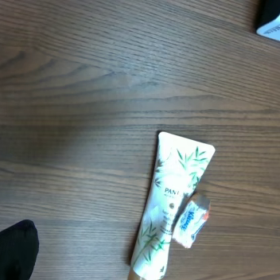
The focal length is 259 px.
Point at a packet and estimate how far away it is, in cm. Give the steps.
Position in the image: (192, 220)
Endpoints: (178, 242), (206, 197)
Apparent size = √((206 − 178)² + (242 − 197)²) = 53 px
Real size ≈ 7.0 cm
Depth = focal length × real size ÷ apparent size = 259 × 7.0 ÷ 53 = 34.2 cm
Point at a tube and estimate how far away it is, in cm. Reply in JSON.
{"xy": [171, 198], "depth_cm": 31.8}
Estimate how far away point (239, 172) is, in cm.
38.9
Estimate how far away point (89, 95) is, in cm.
29.7
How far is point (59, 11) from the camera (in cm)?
26.7
